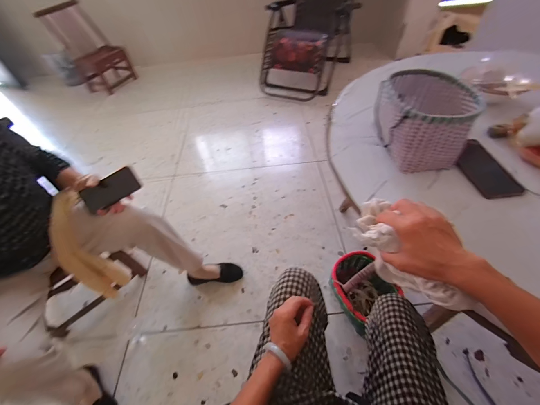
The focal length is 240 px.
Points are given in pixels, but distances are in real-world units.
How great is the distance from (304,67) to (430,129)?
1699mm

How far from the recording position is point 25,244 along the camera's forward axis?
0.633 metres

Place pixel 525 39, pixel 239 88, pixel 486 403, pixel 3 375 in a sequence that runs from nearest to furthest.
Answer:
pixel 3 375 → pixel 486 403 → pixel 525 39 → pixel 239 88

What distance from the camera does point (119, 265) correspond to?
0.897m

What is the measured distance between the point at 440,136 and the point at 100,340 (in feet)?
3.967

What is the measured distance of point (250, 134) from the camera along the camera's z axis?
1753 millimetres

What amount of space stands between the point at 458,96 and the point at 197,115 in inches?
72.50

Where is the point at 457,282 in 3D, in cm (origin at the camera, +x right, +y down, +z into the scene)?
(23.9, 10.2, 30.4)

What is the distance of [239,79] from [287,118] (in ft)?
3.215

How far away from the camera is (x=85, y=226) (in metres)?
0.678

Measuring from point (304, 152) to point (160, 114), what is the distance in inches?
49.95

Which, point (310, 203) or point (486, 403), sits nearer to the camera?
point (486, 403)

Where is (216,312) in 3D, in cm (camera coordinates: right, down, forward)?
(-21.3, 43.4, 94.5)

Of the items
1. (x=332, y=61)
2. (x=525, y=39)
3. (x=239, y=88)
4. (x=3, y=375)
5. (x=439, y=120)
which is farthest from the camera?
(x=239, y=88)

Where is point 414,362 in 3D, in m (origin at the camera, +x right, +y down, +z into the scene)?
(0.289, 0.319, 0.477)

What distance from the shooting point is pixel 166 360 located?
2.803ft

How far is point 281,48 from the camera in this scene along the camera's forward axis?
189.7 cm

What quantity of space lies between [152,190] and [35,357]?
957 millimetres

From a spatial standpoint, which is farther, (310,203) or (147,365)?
(310,203)

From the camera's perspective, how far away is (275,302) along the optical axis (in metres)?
0.536

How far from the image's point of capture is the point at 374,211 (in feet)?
1.407

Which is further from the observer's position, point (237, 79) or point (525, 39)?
point (237, 79)

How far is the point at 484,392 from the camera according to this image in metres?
0.742
